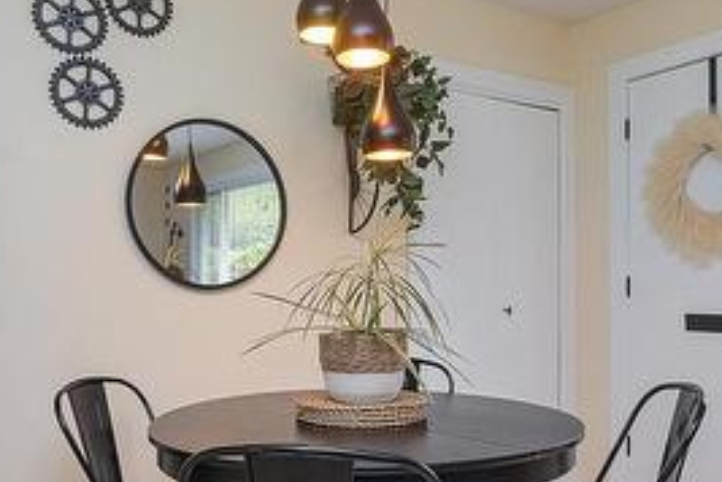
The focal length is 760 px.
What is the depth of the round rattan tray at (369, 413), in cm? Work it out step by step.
Endpoints: (294, 413), (428, 410)
Actual size ~ 31.7 cm
Size in the image = sqrt((428 - 294)**2 + (413 - 410)**2) = 134 px
Distance from the camera = focal length * actual size / size in the image = 760 * 31.7 / 134 = 179.8 cm
